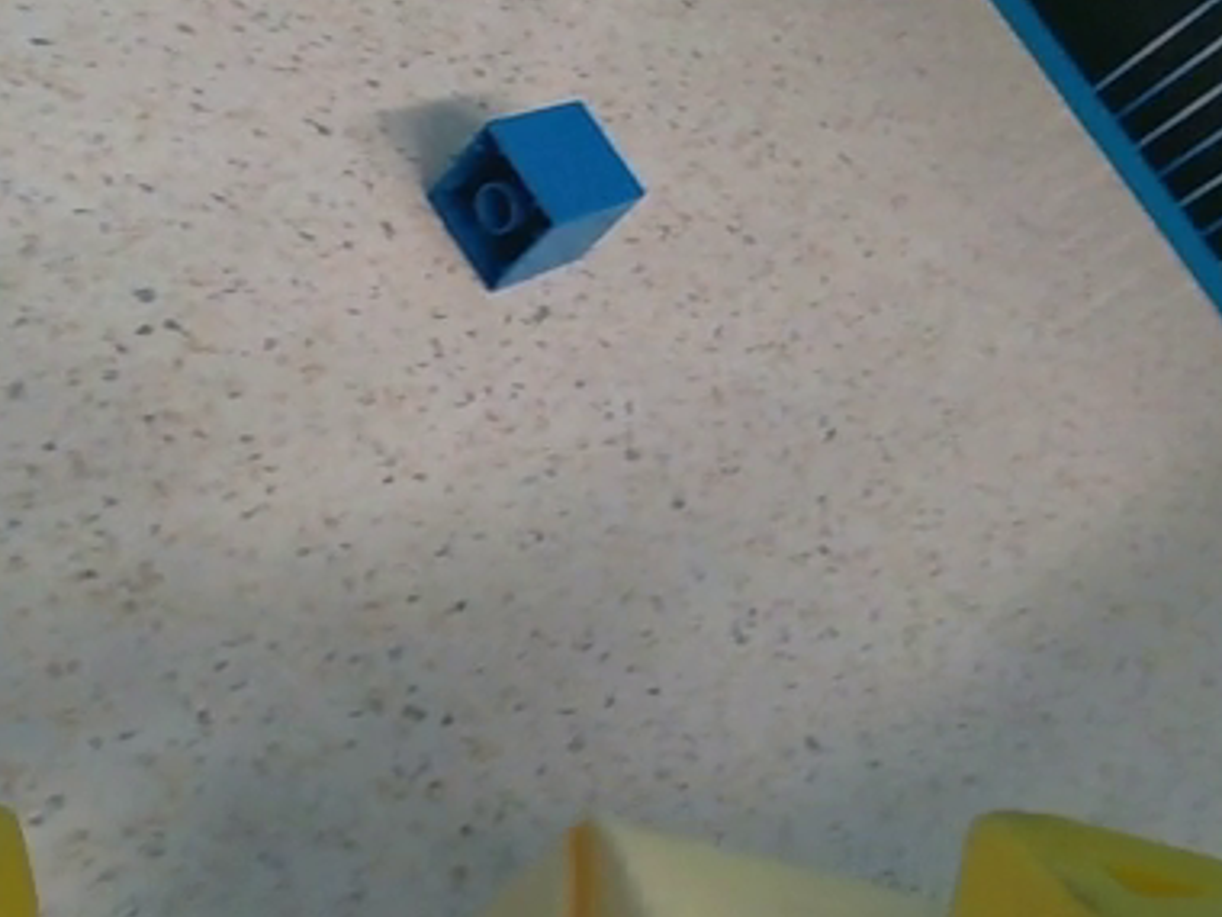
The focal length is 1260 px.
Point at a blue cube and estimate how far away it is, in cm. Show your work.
Location: (541, 181)
Endpoints: (460, 243), (606, 138)
Apparent size = √((606 - 460)² + (243 - 138)²) = 180 px
Actual size ≈ 4.7 cm
Distance = focal length × actual size / apparent size = 1260 × 4.7 / 180 = 32.9 cm
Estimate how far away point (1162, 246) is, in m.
0.577
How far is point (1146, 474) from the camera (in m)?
0.464
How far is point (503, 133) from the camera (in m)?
0.311
